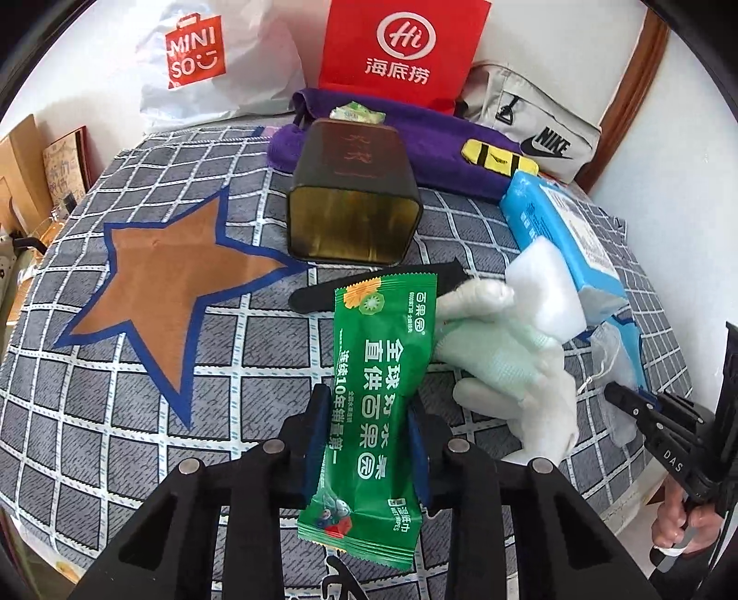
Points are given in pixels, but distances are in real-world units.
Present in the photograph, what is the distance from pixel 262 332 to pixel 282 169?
0.566ft

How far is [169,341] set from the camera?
0.138 m

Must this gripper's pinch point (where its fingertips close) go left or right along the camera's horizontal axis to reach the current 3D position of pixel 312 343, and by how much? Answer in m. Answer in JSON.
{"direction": "left", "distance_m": 0.029}

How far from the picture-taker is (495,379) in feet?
0.431

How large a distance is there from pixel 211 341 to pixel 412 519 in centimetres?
13.5

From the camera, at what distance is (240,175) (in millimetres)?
228

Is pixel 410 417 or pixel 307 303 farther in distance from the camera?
pixel 307 303

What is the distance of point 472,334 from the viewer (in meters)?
0.149

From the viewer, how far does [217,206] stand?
20.1 cm

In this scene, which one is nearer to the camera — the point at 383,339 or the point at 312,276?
the point at 383,339

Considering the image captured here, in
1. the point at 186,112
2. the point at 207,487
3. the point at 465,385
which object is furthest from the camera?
the point at 186,112

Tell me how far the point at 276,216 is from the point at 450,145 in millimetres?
299

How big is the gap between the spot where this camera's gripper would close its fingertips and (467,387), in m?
0.057

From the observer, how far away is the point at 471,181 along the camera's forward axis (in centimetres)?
25.6

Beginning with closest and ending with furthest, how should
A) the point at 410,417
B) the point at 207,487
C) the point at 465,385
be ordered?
the point at 207,487 < the point at 410,417 < the point at 465,385

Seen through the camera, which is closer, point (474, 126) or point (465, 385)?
point (465, 385)

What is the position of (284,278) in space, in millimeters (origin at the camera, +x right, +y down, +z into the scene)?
(-52, -28, 178)

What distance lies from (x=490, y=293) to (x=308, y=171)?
0.123m

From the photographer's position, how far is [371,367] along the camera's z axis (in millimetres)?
104

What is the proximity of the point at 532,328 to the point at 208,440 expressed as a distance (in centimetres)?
19.8

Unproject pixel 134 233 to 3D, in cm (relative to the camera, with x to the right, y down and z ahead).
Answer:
(-19.1, -7.3, 16.9)

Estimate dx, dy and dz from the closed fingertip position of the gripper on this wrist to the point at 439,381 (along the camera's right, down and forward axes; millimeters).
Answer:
(44, 1, 30)

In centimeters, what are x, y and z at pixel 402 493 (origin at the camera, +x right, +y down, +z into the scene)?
(1.4, 6.3, 8.9)

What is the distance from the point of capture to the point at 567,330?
150 mm

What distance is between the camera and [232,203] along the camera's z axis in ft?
0.672

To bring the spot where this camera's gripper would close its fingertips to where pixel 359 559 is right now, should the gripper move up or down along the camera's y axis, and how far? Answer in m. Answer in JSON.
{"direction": "down", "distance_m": 0.082}

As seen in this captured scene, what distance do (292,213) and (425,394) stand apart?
0.428 ft
